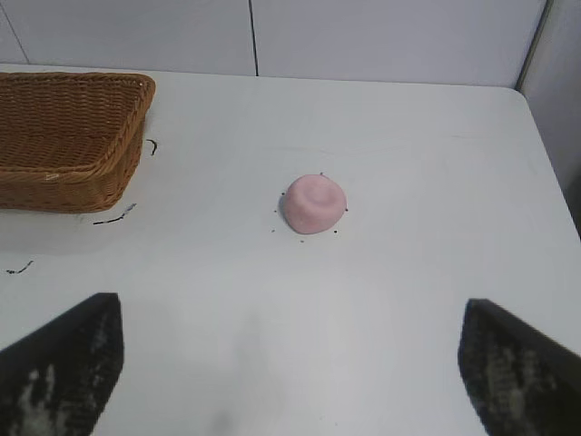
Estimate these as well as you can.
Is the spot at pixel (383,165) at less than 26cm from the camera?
No
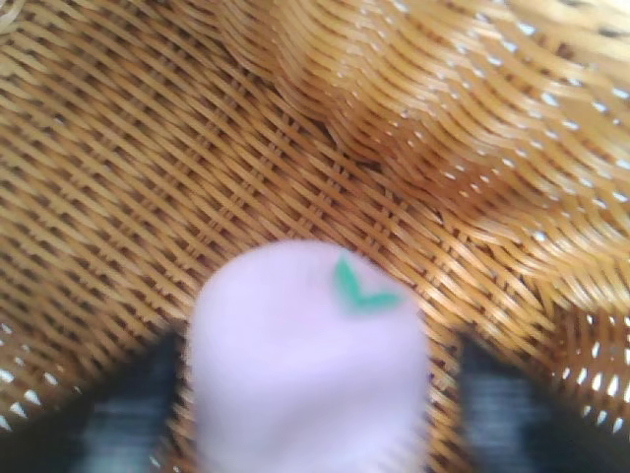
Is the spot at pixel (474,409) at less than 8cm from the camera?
No
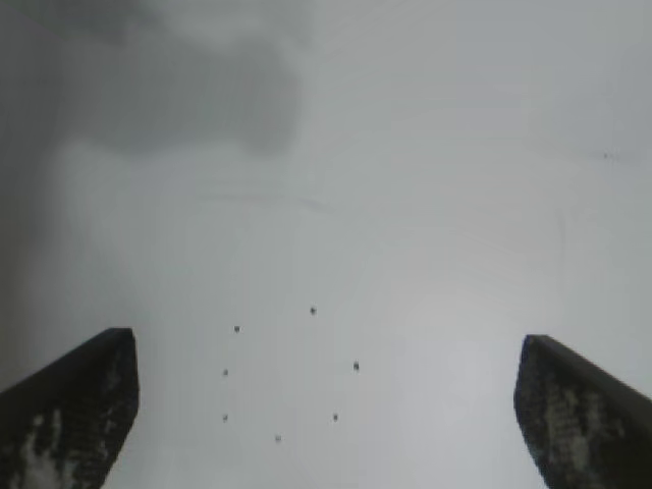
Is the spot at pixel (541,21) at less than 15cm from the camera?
No
